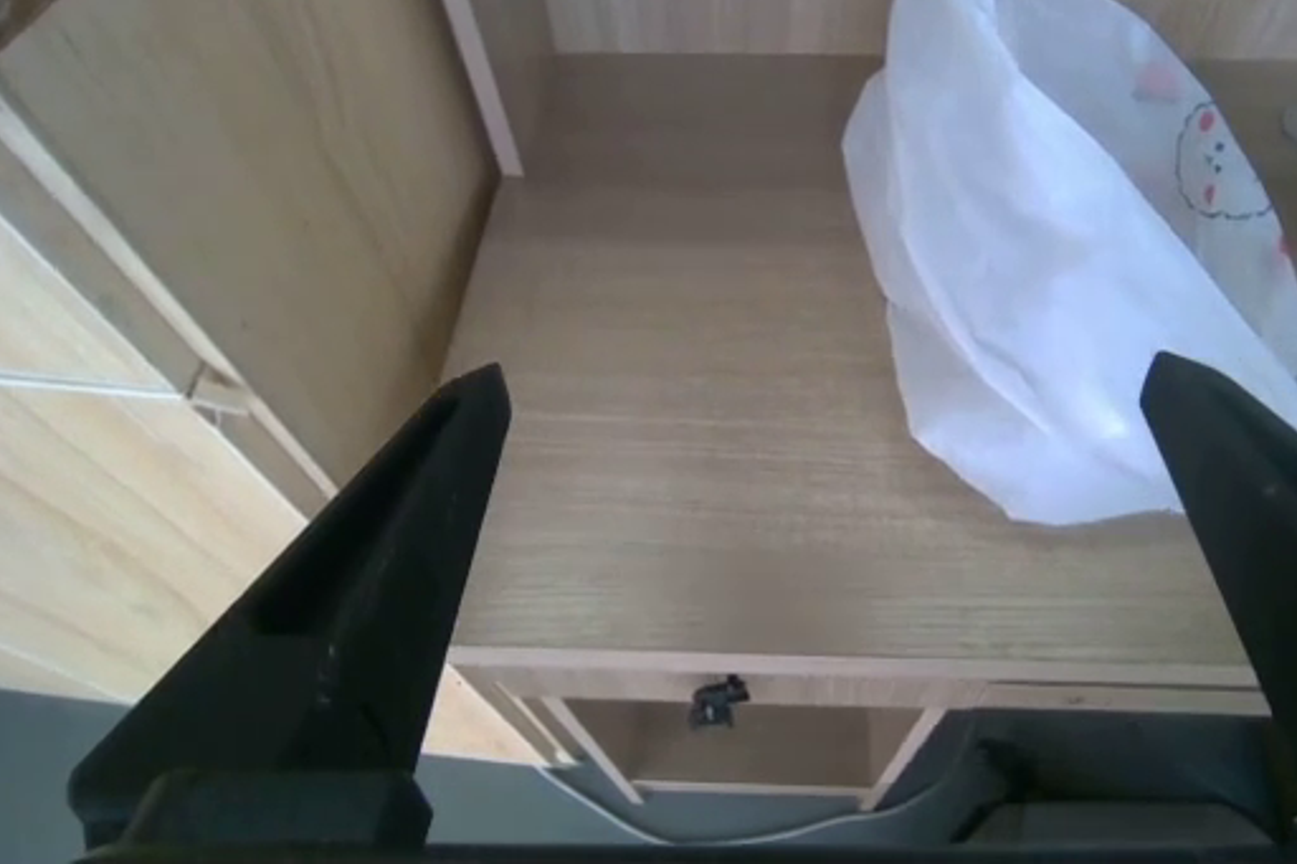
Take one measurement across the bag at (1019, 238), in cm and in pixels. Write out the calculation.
True size ≈ 22.6 cm
Endpoints: (877, 277), (1255, 174)
Size in the image = √((1255 - 877)² + (277 - 174)²) = 392 px
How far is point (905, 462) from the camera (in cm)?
45.3
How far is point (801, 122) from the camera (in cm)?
61.3
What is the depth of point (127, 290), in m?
0.307
